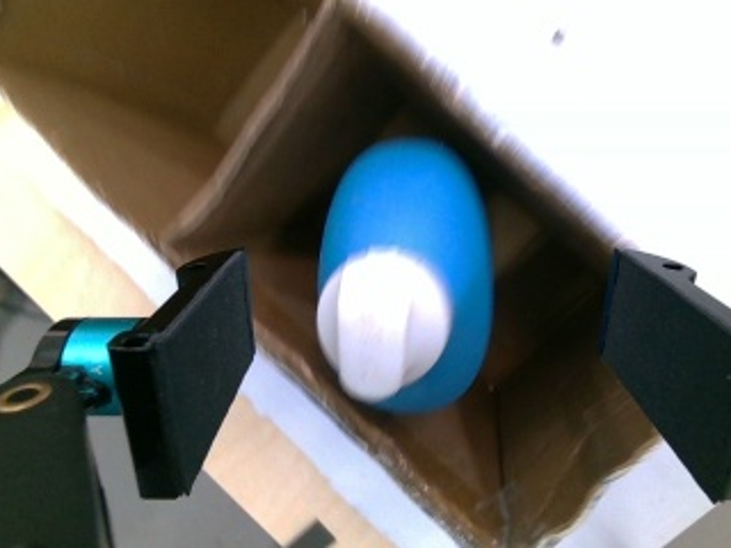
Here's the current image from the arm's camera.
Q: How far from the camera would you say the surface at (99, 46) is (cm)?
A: approx. 21.4 cm
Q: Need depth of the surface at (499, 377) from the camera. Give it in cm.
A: approx. 30.5 cm
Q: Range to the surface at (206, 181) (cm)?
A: approx. 24.3 cm
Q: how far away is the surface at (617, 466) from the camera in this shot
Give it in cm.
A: approx. 14.5 cm
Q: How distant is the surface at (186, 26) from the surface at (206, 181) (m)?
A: approx. 0.078 m
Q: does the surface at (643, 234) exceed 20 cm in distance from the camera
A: yes
